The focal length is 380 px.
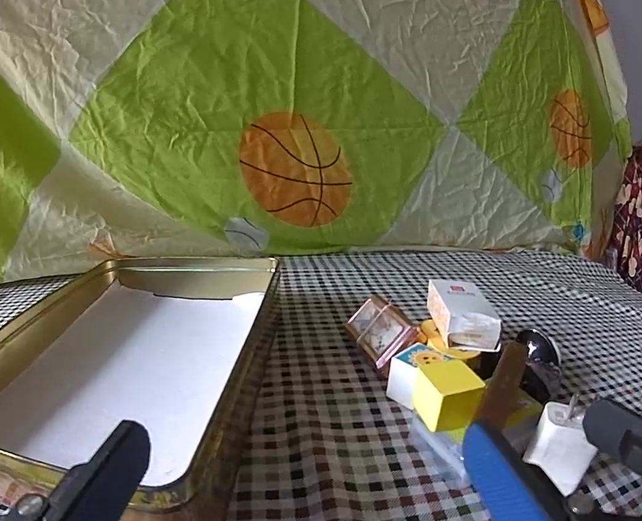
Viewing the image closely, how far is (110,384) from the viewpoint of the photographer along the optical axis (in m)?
0.227

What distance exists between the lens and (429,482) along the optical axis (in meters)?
0.166

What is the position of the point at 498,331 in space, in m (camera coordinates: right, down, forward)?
(0.122, 0.045, 0.236)

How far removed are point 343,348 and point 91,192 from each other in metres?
0.402

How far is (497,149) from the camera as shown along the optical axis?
57.0cm

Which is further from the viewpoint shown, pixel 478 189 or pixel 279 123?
pixel 478 189

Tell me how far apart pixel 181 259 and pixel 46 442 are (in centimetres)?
24.0

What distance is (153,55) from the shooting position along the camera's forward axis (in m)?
0.401

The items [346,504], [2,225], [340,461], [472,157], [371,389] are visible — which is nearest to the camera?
[346,504]

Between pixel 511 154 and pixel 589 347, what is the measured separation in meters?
0.385

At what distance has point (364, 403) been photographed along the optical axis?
234mm

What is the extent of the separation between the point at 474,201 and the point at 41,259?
0.673m

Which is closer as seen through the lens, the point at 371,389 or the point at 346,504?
the point at 346,504

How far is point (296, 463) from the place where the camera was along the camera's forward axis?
0.585 ft

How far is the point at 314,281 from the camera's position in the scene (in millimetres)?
460

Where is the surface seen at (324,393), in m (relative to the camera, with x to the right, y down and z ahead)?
(0.003, 0.089, 0.244)

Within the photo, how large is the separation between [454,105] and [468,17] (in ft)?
0.559

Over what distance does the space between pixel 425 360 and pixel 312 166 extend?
340mm

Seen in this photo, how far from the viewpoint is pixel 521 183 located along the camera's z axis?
599mm

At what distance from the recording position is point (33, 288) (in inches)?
16.68

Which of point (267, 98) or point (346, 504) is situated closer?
point (346, 504)

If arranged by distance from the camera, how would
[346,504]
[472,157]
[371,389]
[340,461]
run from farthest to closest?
[472,157] → [371,389] → [340,461] → [346,504]

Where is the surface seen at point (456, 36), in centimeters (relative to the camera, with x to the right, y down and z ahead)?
(21.5, -36.6, 50.2)
